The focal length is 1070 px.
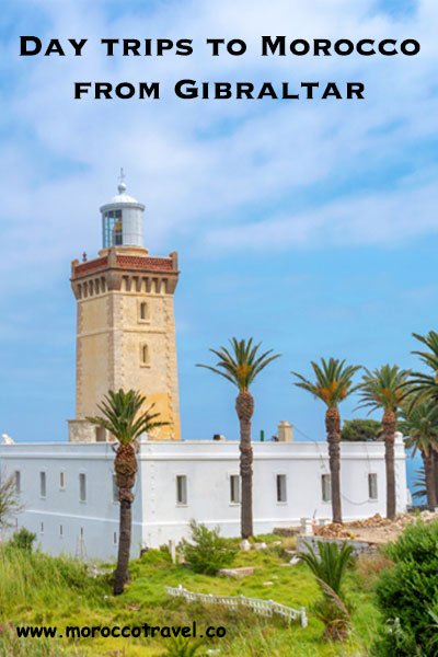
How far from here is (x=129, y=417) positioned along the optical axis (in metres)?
35.6

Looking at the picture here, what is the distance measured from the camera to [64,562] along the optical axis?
34.1m

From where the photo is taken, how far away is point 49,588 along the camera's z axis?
3225cm

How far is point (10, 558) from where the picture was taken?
115 feet

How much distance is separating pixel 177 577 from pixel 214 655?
12.2m

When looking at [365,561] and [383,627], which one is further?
[365,561]

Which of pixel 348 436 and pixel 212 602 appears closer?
pixel 212 602

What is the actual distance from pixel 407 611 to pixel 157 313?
34633 mm

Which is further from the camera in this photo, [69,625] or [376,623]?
[69,625]

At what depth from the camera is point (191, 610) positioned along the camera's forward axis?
2931 centimetres

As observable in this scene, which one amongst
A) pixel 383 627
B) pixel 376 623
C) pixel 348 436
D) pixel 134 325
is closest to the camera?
pixel 383 627

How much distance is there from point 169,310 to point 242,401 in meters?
10.9

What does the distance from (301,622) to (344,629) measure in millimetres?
1873

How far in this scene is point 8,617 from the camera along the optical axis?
97.6ft

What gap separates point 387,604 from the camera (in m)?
17.2

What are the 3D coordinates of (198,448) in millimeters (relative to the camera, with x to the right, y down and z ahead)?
(-778, 4605, 41219)

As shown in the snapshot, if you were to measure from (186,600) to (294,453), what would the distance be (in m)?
14.1

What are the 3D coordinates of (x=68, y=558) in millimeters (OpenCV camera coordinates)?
(-5063, 7751, 36094)

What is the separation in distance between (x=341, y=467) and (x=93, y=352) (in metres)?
13.0

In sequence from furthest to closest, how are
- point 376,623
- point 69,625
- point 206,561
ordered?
point 206,561, point 69,625, point 376,623

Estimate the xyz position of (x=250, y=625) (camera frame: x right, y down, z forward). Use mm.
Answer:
(768, 7318, 26422)

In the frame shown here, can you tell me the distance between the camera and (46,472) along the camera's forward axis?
4653cm

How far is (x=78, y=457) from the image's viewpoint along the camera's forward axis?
43562 mm
